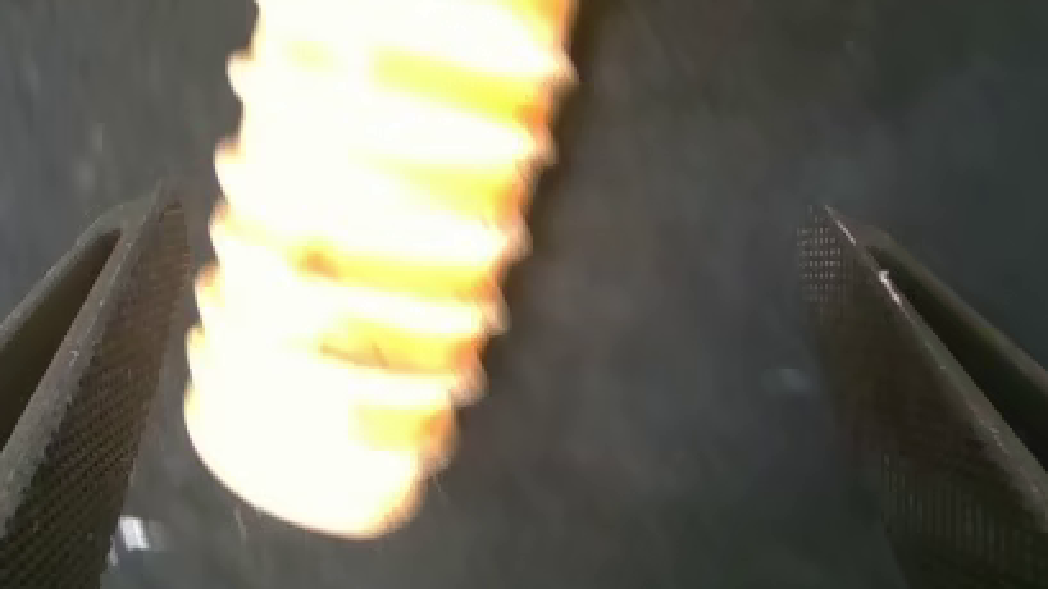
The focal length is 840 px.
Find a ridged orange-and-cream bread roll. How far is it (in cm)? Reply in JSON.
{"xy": [398, 72], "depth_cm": 15.1}
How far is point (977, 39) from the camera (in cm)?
16.7
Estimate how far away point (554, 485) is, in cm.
20.3
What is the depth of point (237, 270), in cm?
16.9
